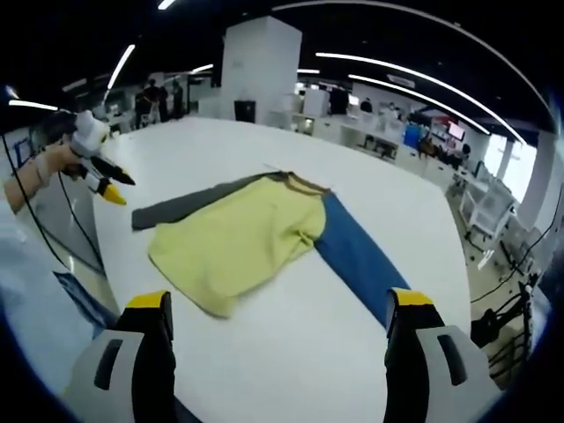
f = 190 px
Pixel (222,122) closer than the garment at (243,238)? Answer in JSON.
=> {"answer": false}
Which is at less depth: pixel (117,218) or pixel (428,197)? Answer in JSON.
=> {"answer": "pixel (117,218)"}
If you measured from the camera, would pixel (237,169) or pixel (285,285) be closer? Answer in JSON.
=> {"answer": "pixel (285,285)"}
From the camera, how far is pixel (322,55)? I need it in millimetres. Answer in JSON.
=> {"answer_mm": 3647}
Need depth of pixel (309,259) from the camera. I need it in millimetres. Answer in JSON.
=> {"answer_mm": 313}
